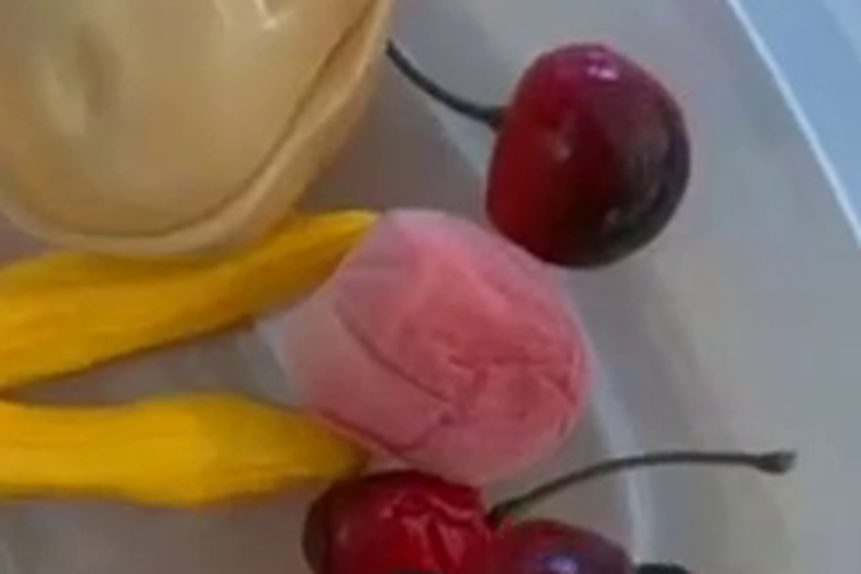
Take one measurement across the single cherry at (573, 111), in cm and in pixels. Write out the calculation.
Physical size ≈ 1.9 cm
Edge pixels: (487, 165), (642, 69)
Size in pixels = √((642 − 487)² + (165 − 69)²) = 182 px
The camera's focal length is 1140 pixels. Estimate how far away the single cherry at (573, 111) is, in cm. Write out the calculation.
Depth = focal length × physical size ÷ size in pixels = 1140 × 1.9 ÷ 182 = 11.9 cm
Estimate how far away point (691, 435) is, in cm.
13.1
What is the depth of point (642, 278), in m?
0.13
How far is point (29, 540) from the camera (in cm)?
13.7
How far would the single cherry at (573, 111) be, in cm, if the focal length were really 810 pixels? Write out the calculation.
Depth = focal length × physical size ÷ size in pixels = 810 × 1.9 ÷ 182 = 8.5 cm
